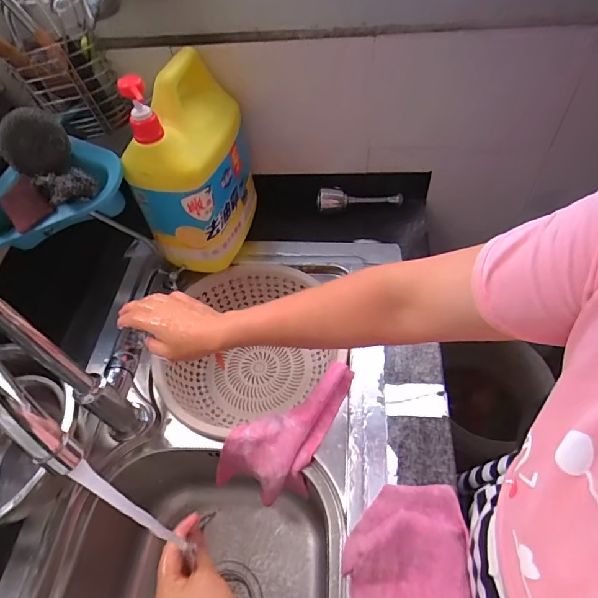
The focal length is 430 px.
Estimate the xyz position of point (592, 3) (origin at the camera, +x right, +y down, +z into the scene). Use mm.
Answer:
(385, -388, 569)

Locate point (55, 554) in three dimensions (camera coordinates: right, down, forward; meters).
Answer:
(-0.301, 0.316, 0.535)

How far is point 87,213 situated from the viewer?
590mm

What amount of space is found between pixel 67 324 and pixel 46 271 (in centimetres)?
9.2

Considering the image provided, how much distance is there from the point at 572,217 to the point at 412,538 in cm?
38.6

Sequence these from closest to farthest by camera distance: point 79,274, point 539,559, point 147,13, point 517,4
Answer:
point 539,559
point 517,4
point 147,13
point 79,274

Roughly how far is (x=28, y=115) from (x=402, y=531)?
2.206 feet

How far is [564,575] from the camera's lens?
283 mm

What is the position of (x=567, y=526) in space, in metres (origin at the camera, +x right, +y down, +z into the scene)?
(0.174, 0.147, 0.280)

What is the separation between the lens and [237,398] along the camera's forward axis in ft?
2.38

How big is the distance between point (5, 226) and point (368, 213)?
571mm

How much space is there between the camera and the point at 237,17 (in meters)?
0.62

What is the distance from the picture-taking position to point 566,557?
28.2 centimetres

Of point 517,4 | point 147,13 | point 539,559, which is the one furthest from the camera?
point 147,13

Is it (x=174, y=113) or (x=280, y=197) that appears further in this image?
(x=280, y=197)

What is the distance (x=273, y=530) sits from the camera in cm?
68.2

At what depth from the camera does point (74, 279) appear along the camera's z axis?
0.73 metres

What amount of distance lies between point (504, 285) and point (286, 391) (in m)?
0.49

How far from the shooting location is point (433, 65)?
66.6 cm

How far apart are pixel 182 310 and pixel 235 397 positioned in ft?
0.87

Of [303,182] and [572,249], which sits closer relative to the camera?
[572,249]

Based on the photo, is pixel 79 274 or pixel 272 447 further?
pixel 79 274

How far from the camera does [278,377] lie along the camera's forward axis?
74.3 centimetres
